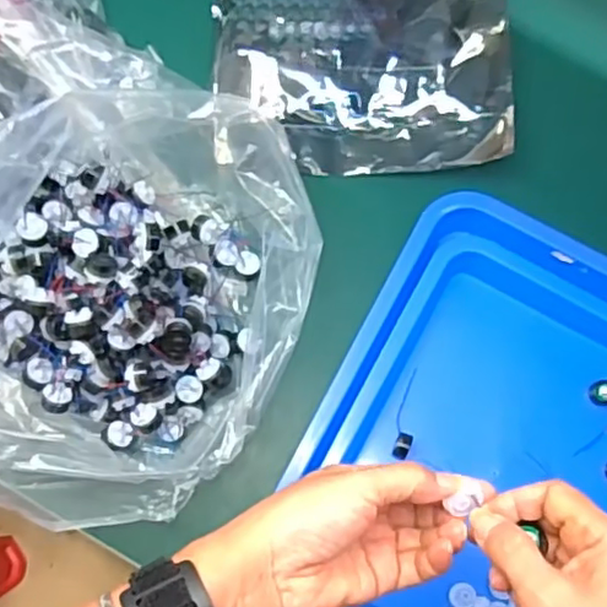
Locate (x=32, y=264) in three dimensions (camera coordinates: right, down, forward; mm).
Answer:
(-202, -25, 534)

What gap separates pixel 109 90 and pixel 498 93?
325mm

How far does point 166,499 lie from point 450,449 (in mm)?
235

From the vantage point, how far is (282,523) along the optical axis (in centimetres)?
31.4

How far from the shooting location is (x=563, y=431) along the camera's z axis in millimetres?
584

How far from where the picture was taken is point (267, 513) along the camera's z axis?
31.8 cm

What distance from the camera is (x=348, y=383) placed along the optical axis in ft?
1.861

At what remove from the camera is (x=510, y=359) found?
601mm

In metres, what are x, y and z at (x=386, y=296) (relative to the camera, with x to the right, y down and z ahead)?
(0.069, -0.002, 0.590)

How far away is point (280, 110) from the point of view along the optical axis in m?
0.626

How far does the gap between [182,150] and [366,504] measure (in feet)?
1.298

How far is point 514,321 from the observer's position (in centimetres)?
60.7

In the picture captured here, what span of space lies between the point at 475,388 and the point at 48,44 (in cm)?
43.4

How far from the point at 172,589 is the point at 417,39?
527 mm

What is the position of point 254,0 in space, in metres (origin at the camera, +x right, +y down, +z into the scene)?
(-0.043, -0.259, 0.667)

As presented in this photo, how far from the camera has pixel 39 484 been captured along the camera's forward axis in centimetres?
54.3

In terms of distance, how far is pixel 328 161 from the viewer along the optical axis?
2.132 ft

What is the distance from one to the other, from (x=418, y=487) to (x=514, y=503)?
0.173 feet
